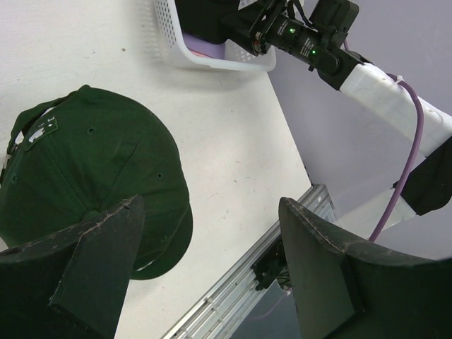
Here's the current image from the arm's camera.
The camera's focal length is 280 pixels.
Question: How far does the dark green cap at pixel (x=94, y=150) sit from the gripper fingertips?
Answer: Approximately 4.8 in.

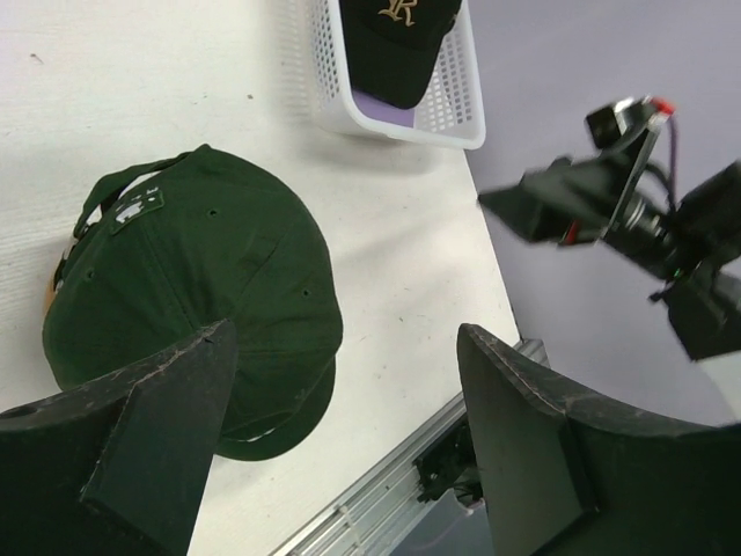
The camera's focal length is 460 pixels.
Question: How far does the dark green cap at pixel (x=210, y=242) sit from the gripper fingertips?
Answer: Approximately 4.6 in.

